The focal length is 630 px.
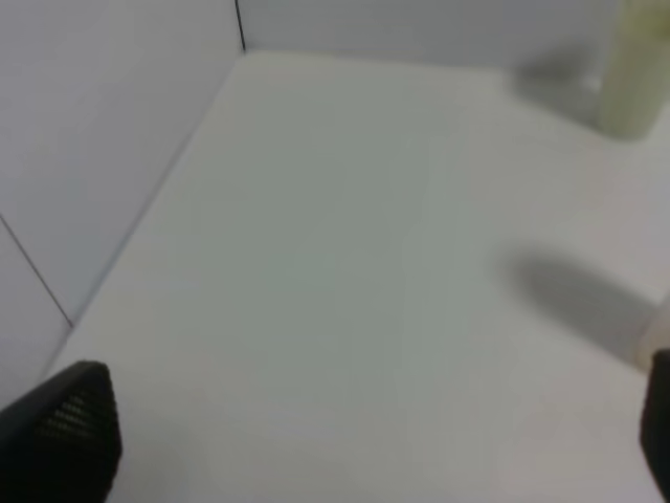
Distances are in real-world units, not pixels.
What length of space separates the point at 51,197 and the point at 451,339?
0.984ft

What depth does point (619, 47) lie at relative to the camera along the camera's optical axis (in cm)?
55.9

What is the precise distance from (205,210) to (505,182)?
0.265 metres

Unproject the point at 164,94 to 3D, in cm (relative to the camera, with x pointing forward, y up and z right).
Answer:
(57.9, 14.5, -15.9)

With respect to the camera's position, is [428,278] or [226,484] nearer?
[226,484]

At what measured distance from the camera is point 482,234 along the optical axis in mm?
523

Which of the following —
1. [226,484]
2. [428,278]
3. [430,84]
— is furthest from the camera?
[430,84]

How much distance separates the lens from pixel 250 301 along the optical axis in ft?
1.551

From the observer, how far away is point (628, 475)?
386 millimetres

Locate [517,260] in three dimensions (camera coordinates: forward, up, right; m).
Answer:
(0.504, -0.004, 0.140)

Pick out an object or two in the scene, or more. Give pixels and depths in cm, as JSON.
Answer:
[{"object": "pale cup", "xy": [633, 73], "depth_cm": 54.9}]

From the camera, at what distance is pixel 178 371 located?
432 millimetres

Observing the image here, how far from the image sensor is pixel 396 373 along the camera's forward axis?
0.431m

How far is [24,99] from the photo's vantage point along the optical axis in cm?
41.3

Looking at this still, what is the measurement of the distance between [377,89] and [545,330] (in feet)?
1.120

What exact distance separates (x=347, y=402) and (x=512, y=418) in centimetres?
10.7

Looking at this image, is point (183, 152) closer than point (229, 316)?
No

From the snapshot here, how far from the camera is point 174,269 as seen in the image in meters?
0.495
